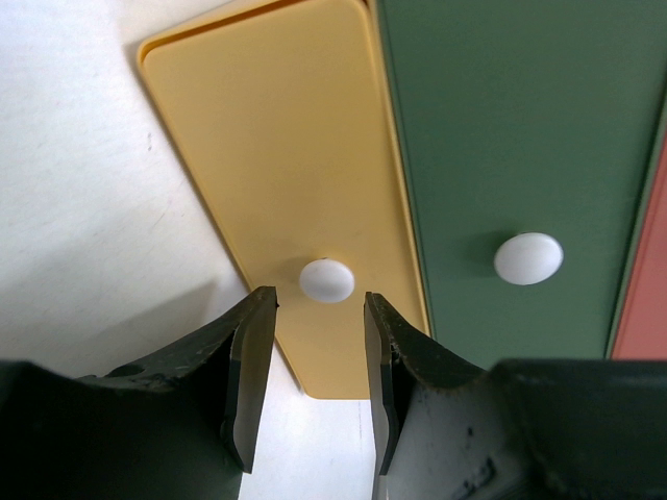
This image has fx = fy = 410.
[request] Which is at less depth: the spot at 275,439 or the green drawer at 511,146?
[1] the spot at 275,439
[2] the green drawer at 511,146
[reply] 2
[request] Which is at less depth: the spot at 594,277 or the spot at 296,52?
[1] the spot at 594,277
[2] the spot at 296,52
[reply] 2
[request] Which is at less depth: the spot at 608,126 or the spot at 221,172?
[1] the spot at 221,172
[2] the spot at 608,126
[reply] 2
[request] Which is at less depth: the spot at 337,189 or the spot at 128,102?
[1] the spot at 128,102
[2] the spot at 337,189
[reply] 1
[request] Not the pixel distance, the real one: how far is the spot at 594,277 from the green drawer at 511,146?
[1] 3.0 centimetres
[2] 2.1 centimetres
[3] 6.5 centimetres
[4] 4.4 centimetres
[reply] 3
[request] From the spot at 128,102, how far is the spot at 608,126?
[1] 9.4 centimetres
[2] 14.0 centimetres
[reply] 2
